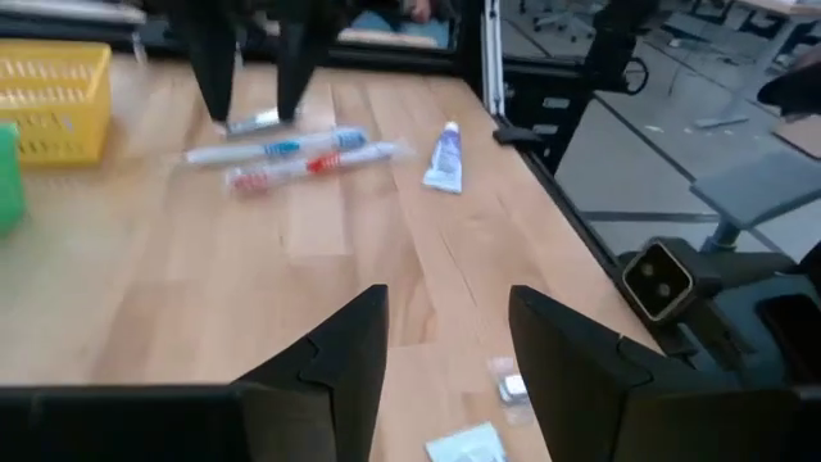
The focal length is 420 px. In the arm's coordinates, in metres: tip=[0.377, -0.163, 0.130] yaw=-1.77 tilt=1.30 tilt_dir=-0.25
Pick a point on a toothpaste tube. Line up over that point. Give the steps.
Toothpaste tube: pixel (443, 175)
Spot straight below the gripper: below the picture
Gap right in the picture ≈ 0.034 m
Gap up in the picture ≈ 0.271 m
Picture right, in the arm's axes = (cos(yaw), sin(yaw)) = (cos(-1.77), sin(-1.77)) = (-0.198, -0.980)
Picture up, in the arm's axes = (-sin(yaw), cos(yaw)) = (0.980, -0.198)
Move = gap right * picture right + gap up * picture up = 0.034 * (-0.198, -0.980) + 0.271 * (0.980, -0.198) = (0.259, -0.087) m
New position = tip + move = (0.377, -0.163) + (0.259, -0.087) = (0.636, -0.250) m
Length of the move = sqrt(0.259^2 + (-0.087)^2) = 0.273 m
Lined up already (within 0.02 m)? 0.273 >= 0.02, so no
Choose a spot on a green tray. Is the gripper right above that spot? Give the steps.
Green tray: pixel (13, 199)
Spot straight below the gripper: below the picture
Gap right in the picture ≈ -0.255 m
Gap up in the picture ≈ 0.152 m
Picture right, in the arm's axes = (cos(yaw), sin(yaw)) = (cos(-1.77), sin(-1.77)) = (-0.198, -0.980)
Picture up, in the arm's axes = (-sin(yaw), cos(yaw)) = (0.980, -0.198)
Move = gap right * picture right + gap up * picture up = -0.255 * (-0.198, -0.980) + 0.152 * (0.980, -0.198) = (0.199, 0.220) m
New position = tip + move = (0.377, -0.163) + (0.199, 0.220) = (0.576, 0.057) m
Length of the move = sqrt(0.199^2 + 0.220^2) = 0.297 m
Lined up (within 0.02 m)? 0.297 >= 0.02, so no
